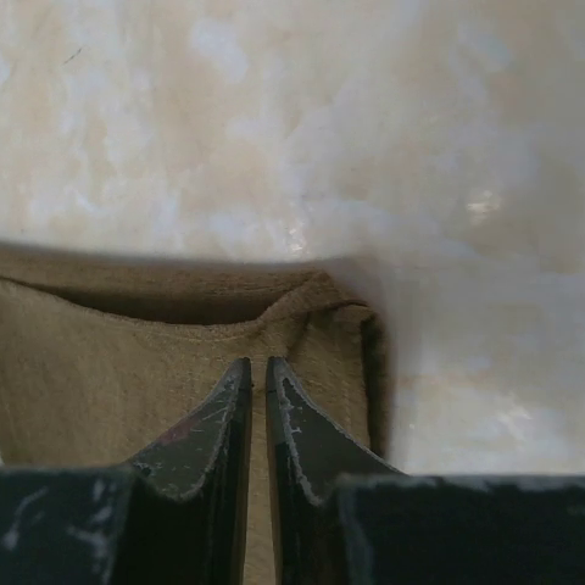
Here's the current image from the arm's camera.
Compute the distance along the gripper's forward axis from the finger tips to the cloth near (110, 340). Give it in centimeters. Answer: 6
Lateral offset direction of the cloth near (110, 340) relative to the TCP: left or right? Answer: left
